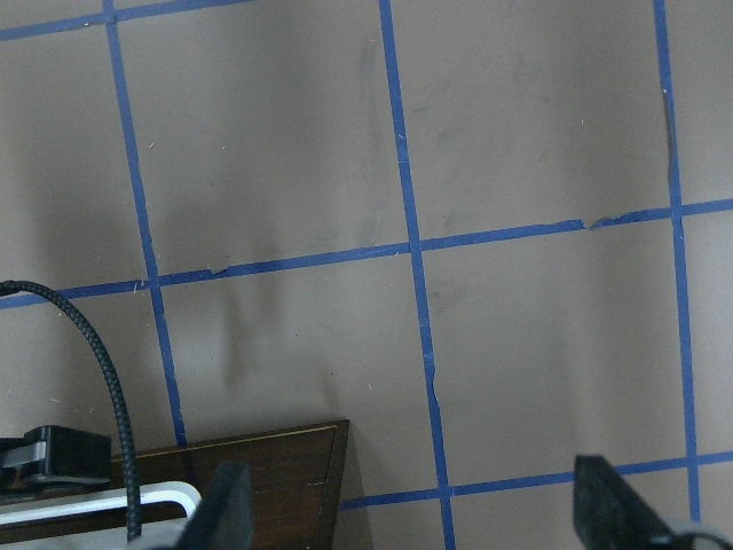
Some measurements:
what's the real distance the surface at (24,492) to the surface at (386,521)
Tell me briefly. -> Straight line: 32.4 cm.
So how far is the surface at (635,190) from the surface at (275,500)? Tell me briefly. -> approx 40.1 cm
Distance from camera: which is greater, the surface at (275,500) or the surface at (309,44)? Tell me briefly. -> The surface at (309,44) sits farther back.
